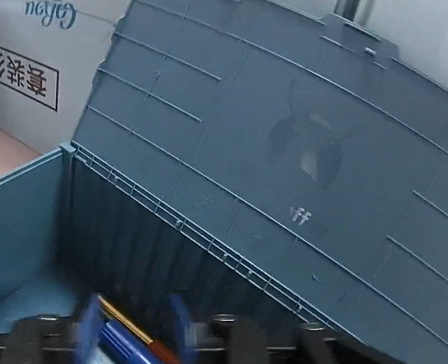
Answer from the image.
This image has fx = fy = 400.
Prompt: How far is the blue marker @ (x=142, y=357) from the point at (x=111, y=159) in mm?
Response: 102 mm.

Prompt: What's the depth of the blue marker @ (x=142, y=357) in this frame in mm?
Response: 192 mm.

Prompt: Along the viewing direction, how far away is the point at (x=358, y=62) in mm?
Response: 141 mm.

